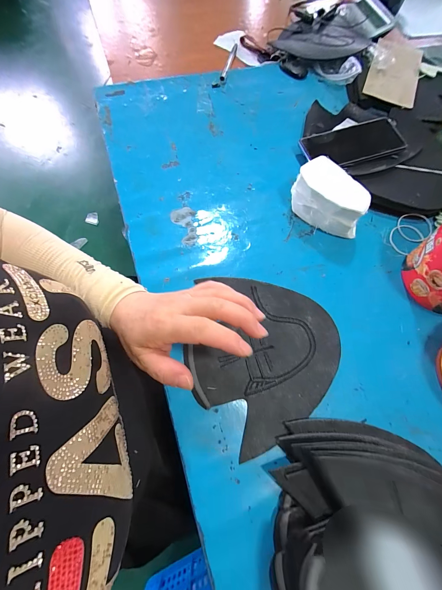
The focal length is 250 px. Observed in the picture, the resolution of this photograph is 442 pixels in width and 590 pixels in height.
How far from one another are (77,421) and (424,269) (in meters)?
0.395

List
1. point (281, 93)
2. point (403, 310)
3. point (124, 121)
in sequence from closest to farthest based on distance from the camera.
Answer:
point (403, 310)
point (124, 121)
point (281, 93)

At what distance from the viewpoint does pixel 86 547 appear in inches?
5.53

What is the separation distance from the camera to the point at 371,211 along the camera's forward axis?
1.279ft

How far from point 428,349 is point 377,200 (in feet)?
0.725

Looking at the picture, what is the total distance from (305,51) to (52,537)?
0.744 metres

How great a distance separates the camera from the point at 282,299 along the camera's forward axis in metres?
0.335

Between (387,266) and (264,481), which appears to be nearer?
(264,481)

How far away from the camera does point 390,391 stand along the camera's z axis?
1.001ft

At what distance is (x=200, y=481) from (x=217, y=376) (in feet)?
0.345

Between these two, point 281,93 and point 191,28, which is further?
point 191,28

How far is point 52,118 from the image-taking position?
138.9 cm

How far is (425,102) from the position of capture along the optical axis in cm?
45.1

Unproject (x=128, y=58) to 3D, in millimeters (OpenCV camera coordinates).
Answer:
(-182, -465, 496)

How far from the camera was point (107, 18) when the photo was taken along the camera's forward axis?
54.5cm

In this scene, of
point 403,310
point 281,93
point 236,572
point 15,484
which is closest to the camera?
point 15,484

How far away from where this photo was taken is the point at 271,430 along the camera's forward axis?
281mm

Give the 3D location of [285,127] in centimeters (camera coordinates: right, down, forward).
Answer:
(11.3, -29.2, 44.0)

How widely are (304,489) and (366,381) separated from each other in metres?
0.142

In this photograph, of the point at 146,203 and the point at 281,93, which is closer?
the point at 146,203

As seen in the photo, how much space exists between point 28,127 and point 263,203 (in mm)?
1662

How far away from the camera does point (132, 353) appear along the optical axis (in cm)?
22.9

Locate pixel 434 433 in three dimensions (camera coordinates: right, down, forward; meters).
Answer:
(0.246, 0.160, 0.290)
